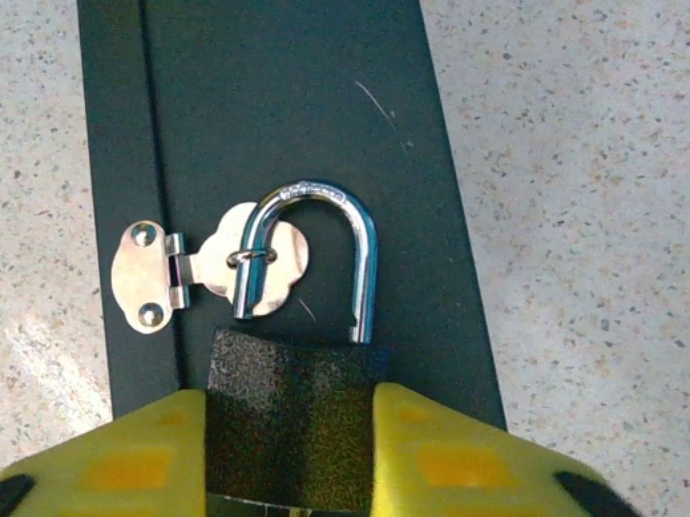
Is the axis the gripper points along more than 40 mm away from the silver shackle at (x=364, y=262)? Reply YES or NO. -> NO
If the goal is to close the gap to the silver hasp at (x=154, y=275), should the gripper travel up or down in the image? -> up
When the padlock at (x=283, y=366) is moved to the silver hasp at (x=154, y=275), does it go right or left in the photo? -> left
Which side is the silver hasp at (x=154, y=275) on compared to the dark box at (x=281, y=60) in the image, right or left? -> left
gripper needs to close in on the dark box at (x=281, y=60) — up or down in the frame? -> up
